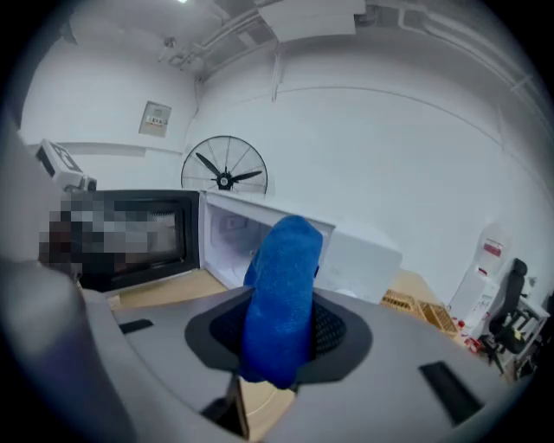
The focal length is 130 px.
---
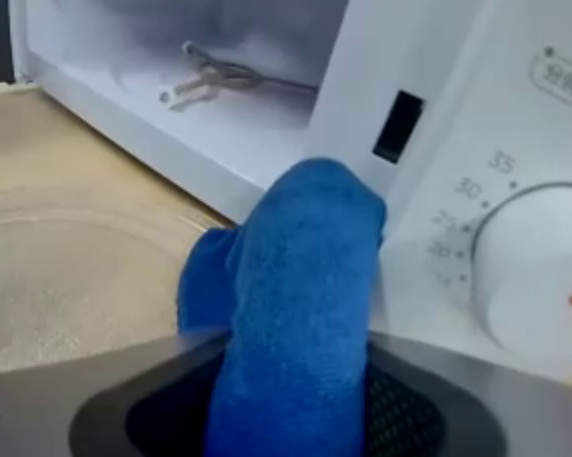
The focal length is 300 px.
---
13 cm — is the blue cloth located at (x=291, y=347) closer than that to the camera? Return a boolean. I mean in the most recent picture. True
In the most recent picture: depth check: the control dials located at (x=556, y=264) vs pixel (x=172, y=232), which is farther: pixel (x=172, y=232)
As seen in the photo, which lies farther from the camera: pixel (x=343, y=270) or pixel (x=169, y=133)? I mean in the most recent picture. pixel (x=169, y=133)
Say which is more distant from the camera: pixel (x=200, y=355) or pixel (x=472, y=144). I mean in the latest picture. pixel (x=200, y=355)
